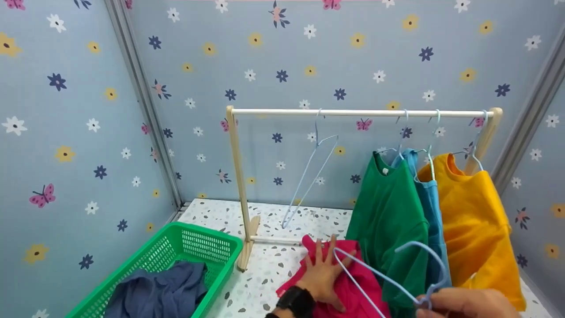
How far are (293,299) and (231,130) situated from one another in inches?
15.65

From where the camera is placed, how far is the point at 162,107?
2.664ft

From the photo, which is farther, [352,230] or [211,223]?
[211,223]

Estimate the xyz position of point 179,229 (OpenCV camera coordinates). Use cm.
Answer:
(-33.5, 20.7, 71.1)

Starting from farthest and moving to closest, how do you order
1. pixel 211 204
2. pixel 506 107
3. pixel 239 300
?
pixel 211 204 > pixel 506 107 > pixel 239 300

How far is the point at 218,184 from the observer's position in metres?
0.958

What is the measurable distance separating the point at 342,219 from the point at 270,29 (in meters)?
0.681

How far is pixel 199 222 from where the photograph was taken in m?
0.874

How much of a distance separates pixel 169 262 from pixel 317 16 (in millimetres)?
838

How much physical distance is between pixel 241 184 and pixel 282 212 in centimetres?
30.7

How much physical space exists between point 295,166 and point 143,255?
541mm

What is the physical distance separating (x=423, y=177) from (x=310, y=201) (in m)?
0.405

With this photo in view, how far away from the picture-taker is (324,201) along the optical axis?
3.030 ft

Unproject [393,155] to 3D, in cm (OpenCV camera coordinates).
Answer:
(36.5, -2.3, 81.2)

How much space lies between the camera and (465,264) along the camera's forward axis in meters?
0.463

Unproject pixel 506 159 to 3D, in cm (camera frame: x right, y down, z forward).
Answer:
(71.3, -0.8, 76.2)

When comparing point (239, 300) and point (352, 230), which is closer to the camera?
point (239, 300)

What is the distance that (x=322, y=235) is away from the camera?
31.72 inches

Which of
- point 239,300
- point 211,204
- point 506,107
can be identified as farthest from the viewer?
point 211,204

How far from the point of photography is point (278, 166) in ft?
2.895

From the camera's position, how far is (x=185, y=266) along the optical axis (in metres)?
0.659

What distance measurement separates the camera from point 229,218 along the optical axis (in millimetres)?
886
